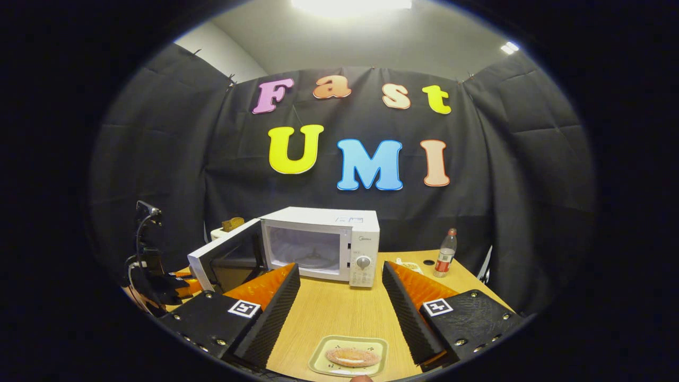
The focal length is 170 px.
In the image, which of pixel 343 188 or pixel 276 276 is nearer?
pixel 276 276

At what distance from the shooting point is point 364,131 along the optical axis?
0.852m

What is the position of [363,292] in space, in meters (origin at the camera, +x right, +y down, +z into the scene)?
(0.075, 0.345, 0.445)

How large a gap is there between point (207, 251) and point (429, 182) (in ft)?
3.140

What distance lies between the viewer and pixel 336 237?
0.525 meters

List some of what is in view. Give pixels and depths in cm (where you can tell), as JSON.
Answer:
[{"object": "pale green rectangular tray", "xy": [323, 358]}, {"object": "red label", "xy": [442, 267], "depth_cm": 46.4}, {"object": "white microwave oven", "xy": [339, 236], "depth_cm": 47.9}]

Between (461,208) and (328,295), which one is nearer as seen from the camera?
(328,295)

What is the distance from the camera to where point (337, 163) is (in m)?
0.871

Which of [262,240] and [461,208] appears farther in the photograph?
[461,208]

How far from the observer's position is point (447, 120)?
0.783 m

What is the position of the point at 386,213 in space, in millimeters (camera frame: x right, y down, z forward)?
(247, 105, 846)

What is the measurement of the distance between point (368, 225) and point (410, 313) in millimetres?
433

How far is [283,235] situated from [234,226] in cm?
24.1

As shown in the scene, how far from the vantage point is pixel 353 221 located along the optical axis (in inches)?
20.99

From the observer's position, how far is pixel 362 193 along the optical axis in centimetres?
86.1

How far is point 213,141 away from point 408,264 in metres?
1.466

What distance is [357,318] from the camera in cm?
32.5

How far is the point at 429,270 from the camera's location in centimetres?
53.6
